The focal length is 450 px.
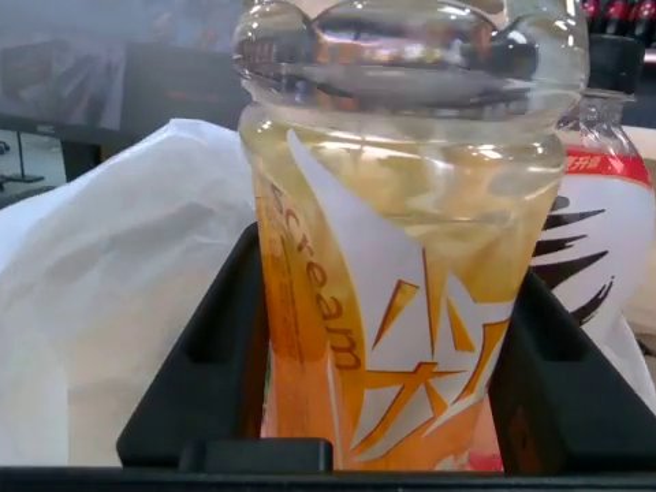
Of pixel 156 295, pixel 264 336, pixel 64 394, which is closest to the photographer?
pixel 264 336

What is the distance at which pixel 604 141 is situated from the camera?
14.7cm

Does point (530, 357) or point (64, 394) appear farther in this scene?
point (64, 394)

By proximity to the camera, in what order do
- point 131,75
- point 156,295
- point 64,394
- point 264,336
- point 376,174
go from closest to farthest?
1. point 376,174
2. point 264,336
3. point 64,394
4. point 156,295
5. point 131,75

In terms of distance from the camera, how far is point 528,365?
80 millimetres

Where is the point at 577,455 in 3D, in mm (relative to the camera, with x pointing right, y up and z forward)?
(36, -30, 63)

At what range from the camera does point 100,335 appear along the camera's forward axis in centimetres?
21.0

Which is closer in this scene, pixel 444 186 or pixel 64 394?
pixel 444 186

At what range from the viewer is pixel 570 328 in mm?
87

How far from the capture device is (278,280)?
0.289ft

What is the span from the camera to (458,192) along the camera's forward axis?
0.241 feet

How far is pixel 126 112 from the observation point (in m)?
0.461

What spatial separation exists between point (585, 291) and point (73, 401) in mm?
211

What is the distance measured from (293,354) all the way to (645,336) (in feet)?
1.395

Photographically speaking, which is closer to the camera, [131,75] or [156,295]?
[156,295]

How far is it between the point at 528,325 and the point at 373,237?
4.1 centimetres

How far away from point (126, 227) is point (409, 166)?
0.169 meters

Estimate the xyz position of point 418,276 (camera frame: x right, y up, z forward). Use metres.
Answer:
(0.016, -0.005, 0.076)

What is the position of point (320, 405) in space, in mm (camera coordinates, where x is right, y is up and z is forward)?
(-1, -33, 92)

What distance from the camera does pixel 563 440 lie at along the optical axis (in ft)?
0.212

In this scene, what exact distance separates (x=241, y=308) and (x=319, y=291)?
0.072 feet

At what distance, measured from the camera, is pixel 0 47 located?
48.6 centimetres
